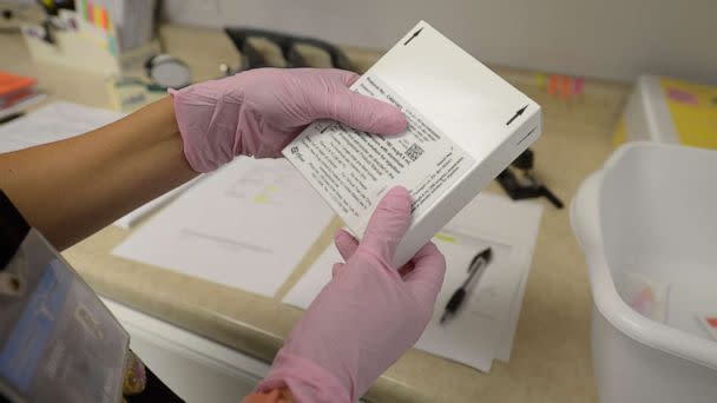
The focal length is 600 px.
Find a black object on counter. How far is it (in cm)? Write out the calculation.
Pixel: (284, 46)
Edge pixels: (229, 38), (353, 64)
Span in the image = √((353 - 229)² + (64 - 38)²) = 127 px
Physical span ≈ 18.0 cm
Depth = focal length · physical span / span in the image = 600 · 18.0 / 127 = 85.0 cm
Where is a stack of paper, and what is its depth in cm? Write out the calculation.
Pixel: (485, 298)
Edge pixels: (284, 301), (532, 256)
Span in the image = √((532 - 284)² + (301 - 256)²) = 252 px
Physical span ≈ 23.7 cm
Depth = focal length · physical span / span in the image = 600 · 23.7 / 252 = 56.4 cm
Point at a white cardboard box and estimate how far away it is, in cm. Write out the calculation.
Pixel: (431, 141)
Edge pixels: (320, 193), (513, 87)
Span in the image = √((513 - 320)² + (193 - 87)²) = 220 px
Physical span ≈ 16.5 cm
Depth = focal length · physical span / span in the image = 600 · 16.5 / 220 = 45.0 cm
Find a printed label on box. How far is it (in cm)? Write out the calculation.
Pixel: (376, 160)
Edge pixels: (291, 160), (473, 160)
Span in the image = 473 - 291 = 182 px
Physical span ≈ 13.6 cm
Depth = focal length · physical span / span in the image = 600 · 13.6 / 182 = 44.8 cm
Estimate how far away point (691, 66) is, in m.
0.726
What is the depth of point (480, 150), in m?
0.423
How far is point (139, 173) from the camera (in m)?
0.533
